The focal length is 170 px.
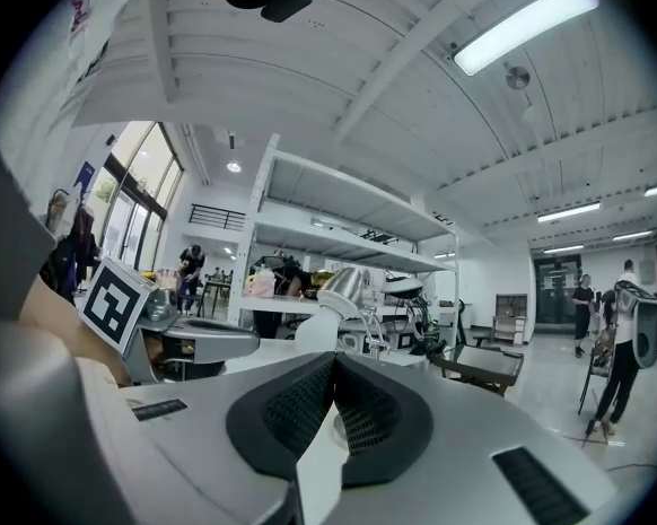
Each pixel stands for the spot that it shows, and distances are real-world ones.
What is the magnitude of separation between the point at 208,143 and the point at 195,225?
3.030 metres

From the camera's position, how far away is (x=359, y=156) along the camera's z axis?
5.848 ft

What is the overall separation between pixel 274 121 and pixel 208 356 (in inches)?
82.85

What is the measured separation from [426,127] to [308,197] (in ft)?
4.968

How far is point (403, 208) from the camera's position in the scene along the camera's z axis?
1257 millimetres

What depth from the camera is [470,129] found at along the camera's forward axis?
3.943 feet

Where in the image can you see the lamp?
(339, 285)

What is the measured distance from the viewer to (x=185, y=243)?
558.7 centimetres

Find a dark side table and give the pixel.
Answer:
(485,366)

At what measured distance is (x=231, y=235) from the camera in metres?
6.056

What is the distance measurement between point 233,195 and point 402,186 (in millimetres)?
6573

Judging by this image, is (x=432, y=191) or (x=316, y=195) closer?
(x=316, y=195)

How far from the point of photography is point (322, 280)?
1.248m

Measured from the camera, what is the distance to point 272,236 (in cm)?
111.6

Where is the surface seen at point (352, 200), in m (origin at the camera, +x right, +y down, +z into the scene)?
(0.192, -0.501, 1.312)

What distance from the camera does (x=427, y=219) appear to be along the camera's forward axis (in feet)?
4.526

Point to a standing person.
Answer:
[624, 327]

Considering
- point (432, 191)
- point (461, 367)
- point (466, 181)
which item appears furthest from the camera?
point (432, 191)

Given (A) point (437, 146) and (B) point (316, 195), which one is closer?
(B) point (316, 195)

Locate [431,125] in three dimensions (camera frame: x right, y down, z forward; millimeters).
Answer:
(1079, -1471, 1343)
